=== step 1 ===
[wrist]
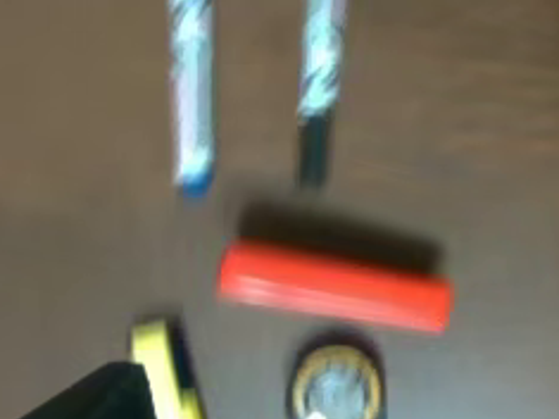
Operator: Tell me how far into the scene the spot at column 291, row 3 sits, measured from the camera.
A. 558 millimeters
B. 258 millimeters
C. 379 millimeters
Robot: C
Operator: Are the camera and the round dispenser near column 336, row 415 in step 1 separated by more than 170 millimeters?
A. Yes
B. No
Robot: A
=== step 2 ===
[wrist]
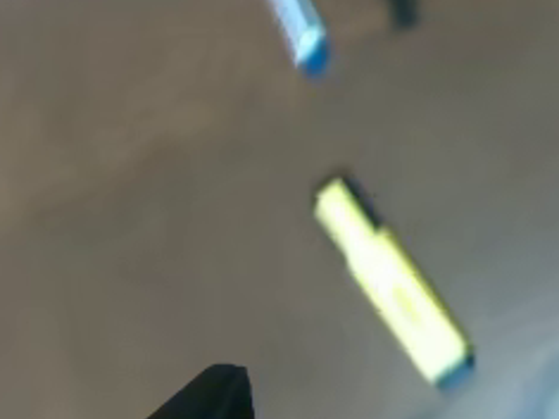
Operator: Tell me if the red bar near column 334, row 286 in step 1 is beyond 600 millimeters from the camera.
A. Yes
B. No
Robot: B
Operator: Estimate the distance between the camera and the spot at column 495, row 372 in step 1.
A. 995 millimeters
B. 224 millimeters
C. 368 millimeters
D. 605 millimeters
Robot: C
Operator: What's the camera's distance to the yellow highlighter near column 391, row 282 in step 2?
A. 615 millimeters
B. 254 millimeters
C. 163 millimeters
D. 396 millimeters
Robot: D
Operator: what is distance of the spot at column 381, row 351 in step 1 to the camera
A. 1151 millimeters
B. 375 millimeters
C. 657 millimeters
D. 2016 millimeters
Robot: B
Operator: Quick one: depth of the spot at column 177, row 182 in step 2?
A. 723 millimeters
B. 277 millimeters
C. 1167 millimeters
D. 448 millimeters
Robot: D
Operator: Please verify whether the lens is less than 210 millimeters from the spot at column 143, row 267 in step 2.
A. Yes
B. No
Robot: B
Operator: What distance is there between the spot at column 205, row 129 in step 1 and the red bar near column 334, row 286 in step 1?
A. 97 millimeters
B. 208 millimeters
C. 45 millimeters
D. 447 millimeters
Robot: A
